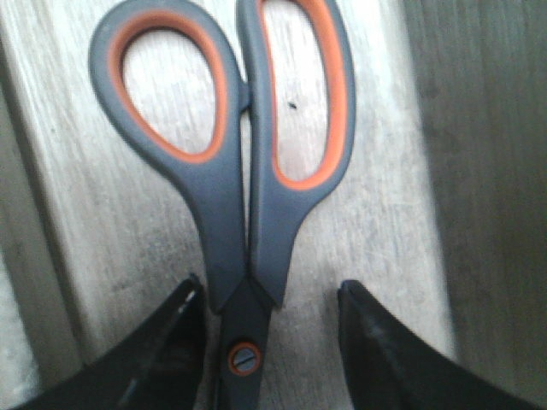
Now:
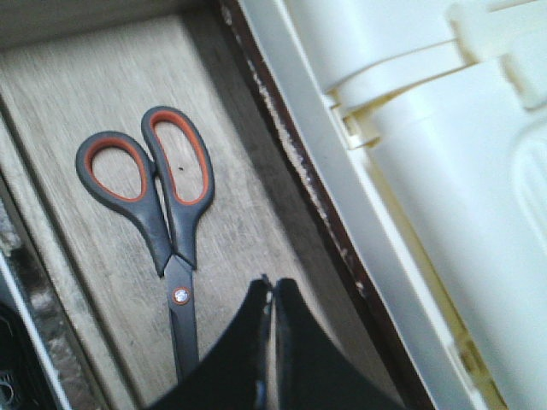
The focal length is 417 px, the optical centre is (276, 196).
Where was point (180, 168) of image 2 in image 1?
[291, 105]
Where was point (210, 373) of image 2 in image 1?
on the gripper
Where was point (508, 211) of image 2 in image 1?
out of view
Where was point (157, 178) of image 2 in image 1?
[246, 117]
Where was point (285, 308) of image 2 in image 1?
on the gripper
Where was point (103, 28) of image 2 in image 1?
out of view
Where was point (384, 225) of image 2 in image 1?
out of view
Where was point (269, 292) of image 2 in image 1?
on the gripper
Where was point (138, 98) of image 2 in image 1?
out of view
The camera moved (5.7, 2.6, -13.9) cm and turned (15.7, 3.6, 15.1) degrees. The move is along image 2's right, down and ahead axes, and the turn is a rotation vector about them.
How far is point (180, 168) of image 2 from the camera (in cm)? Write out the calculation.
In image 1: (291, 105)
Lens distortion: small
Corrected for the turn = (291, 105) rotated by (-15.7, -3.6, -15.1) degrees = (256, 222)
Disparity in x = 256 - 180 = 76 px
Pixels from centre = 256 - 276 = -20 px
Depth = (focal length * move right - pixels from centre * move ahead) / disparity = (417 * 5.7 - (-20) * (-13.9)) / 76 = (2376.9 - 278) / 76 = 2098.9 / 76 = 27.6 cm
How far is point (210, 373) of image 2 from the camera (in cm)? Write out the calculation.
In image 1: it moves with the camera, so can't triangulate
Depth ≈ 7.1 cm
